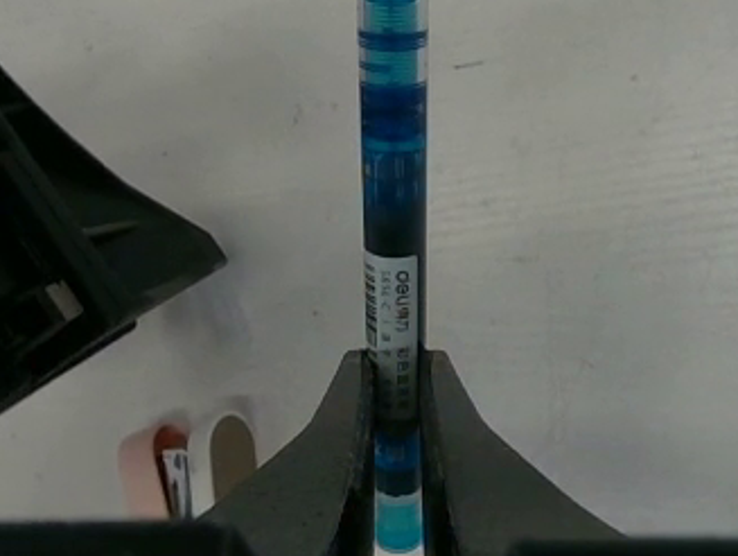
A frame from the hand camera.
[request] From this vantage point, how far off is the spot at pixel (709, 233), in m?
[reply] 0.239 meters
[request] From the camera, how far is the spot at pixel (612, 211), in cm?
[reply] 25.2 centimeters
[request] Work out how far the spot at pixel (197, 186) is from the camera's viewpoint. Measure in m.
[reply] 0.320 meters
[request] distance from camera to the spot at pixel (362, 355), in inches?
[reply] 5.9 inches
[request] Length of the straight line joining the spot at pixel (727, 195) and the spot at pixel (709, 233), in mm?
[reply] 12 millimeters
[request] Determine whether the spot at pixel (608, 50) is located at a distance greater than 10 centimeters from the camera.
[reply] Yes
